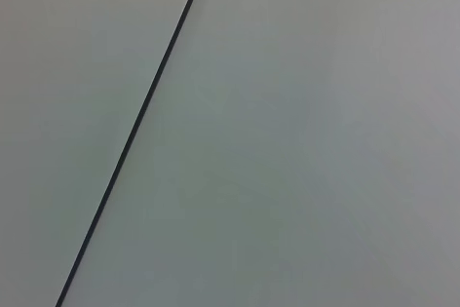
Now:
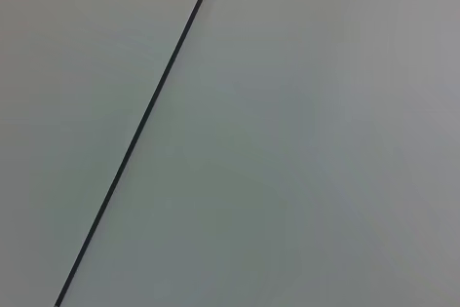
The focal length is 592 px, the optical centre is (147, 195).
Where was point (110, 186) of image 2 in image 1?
[106, 190]
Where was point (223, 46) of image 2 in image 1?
[215, 46]
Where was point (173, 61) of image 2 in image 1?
[166, 63]
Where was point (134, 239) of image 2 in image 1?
[131, 243]
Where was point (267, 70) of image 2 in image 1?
[259, 69]
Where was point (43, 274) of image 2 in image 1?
[40, 281]
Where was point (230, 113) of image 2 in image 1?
[224, 113]
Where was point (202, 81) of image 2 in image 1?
[195, 82]
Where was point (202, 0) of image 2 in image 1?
[192, 0]
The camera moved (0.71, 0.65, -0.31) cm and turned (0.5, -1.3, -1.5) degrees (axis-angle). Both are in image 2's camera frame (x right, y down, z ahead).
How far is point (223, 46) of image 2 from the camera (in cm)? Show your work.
Match in image 1: (215, 46)
Lens distortion: small
With the camera's turn undone = (215, 46) rotated by (-0.5, 1.3, 1.5) degrees = (232, 53)
Parallax in x = 232 - 223 = 9 px, too small to triangulate
Depth by eye: about 48.4 cm
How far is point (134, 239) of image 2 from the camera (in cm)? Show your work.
Match in image 1: (131, 243)
Lens distortion: small
With the camera's turn undone = (131, 243) rotated by (-0.5, 1.3, 1.5) degrees = (143, 248)
Parallax in x = 143 - 134 = 9 px, too small to triangulate
Depth by eye: about 45.7 cm
